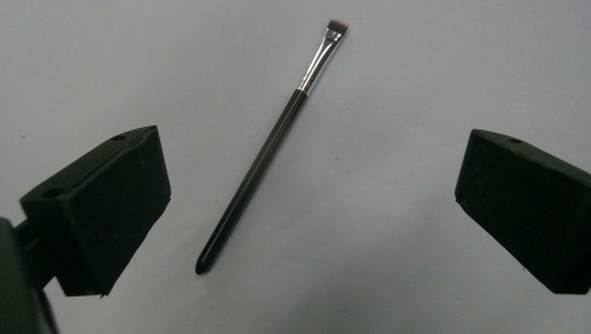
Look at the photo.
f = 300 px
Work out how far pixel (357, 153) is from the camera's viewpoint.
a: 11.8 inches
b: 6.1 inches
b

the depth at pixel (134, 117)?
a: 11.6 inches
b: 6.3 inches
b

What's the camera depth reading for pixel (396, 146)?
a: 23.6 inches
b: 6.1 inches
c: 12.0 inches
b

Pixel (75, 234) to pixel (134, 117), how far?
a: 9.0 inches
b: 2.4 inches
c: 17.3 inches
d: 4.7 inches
d

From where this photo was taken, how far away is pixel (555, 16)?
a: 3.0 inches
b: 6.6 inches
b

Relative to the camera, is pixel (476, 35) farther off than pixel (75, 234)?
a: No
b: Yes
b

